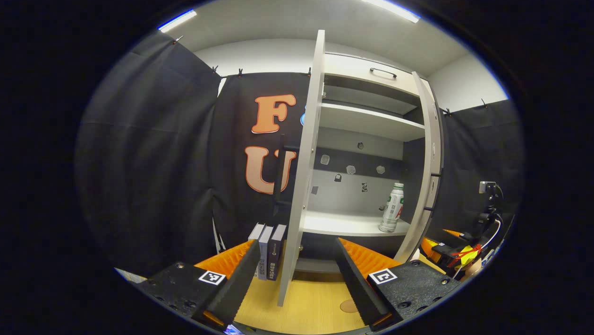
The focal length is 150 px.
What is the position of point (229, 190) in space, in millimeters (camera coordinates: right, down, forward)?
(-454, 173, 936)

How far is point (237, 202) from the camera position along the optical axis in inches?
37.29

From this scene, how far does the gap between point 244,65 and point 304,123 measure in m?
1.292

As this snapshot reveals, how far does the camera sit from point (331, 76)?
0.466m

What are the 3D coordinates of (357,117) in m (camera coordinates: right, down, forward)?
(0.220, -0.211, 0.496)

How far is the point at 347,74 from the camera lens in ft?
1.434

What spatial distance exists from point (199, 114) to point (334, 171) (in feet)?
2.963

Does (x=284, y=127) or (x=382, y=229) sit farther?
(x=284, y=127)

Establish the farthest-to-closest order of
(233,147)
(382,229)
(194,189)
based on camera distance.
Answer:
1. (233,147)
2. (194,189)
3. (382,229)

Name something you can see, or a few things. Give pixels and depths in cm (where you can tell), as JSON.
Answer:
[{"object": "white bottle", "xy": [392, 207], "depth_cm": 41.9}, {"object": "wooden table", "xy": [318, 304]}]

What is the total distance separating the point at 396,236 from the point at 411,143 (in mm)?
514

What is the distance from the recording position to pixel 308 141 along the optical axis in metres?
0.193

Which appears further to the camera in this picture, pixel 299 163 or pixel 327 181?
pixel 327 181

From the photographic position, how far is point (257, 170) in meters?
0.919

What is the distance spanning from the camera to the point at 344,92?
583 mm

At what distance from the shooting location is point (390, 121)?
17.76 inches

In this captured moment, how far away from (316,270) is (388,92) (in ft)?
2.843

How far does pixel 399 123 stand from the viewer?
44.5 cm
